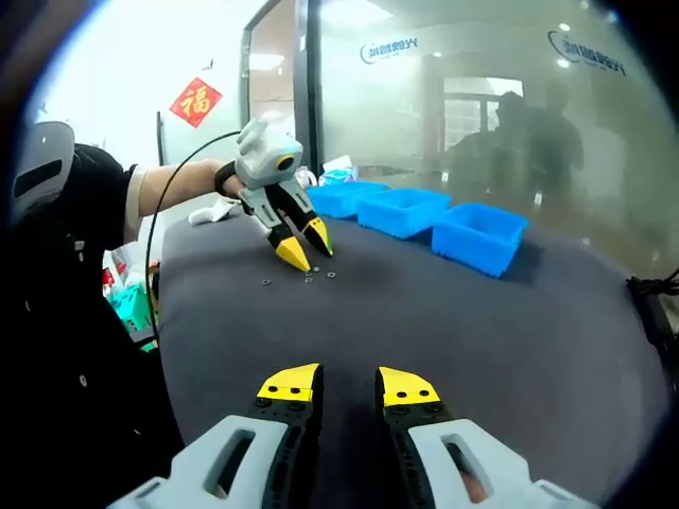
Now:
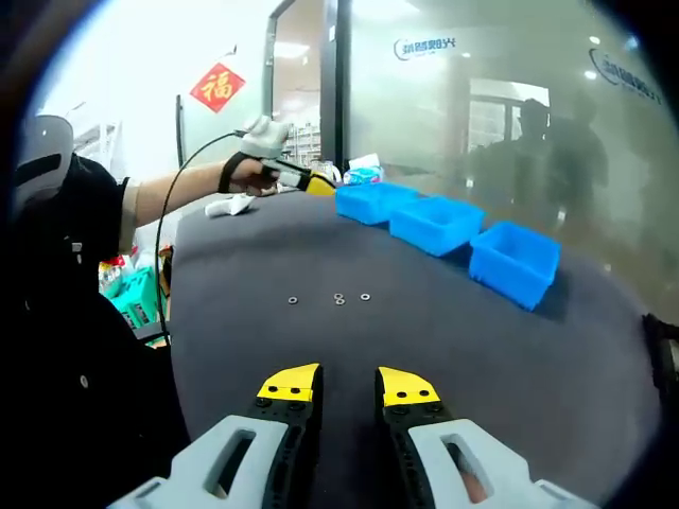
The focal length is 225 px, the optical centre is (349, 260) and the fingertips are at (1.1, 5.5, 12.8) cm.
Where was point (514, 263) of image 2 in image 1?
[474, 233]
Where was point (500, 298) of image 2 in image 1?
[463, 268]
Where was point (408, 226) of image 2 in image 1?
[375, 214]
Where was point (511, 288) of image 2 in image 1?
[475, 259]
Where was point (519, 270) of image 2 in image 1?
[480, 240]
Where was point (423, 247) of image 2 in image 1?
[390, 232]
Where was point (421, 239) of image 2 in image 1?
[387, 224]
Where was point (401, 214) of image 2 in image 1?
[367, 204]
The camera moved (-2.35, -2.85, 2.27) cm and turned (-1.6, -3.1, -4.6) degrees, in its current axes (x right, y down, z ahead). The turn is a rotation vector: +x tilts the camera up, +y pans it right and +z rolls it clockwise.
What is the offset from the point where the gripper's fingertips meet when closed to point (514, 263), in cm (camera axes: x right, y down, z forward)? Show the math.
Same point in image 1: (474, 233)
Lens distortion: too large to triangulate
Estimated depth: about 20.9 cm
Right of the camera: about 19.0 cm
Down from the camera: about 0.3 cm
From the fingertips = (right, down, depth) - fingertips = (19.0, 0.3, 20.9) - (1.1, 5.5, 12.8) = (17.9, -5.2, 8.1) cm
Is that point where the fingertips would close? no
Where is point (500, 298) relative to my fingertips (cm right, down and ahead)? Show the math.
Same point in image 1: (463, 268)
Lens distortion: too large to triangulate
Estimated depth: about 23.0 cm
Right of the camera: about 18.6 cm
Down from the camera: about 4.7 cm
From the fingertips = (right, down, depth) - fingertips = (18.6, 4.7, 23.0) - (1.1, 5.5, 12.8) = (17.5, -0.8, 10.2) cm
Is that point where the fingertips would close? no
